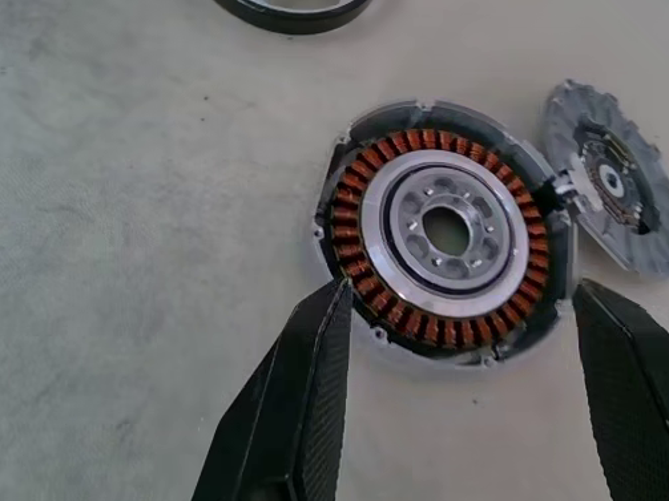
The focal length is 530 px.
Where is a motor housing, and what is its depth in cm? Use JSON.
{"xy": [443, 234], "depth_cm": 18.3}
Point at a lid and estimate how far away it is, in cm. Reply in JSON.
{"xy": [615, 192], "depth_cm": 21.8}
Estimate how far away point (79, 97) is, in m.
0.171
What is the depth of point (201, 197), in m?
0.172
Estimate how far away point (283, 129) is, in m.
0.193
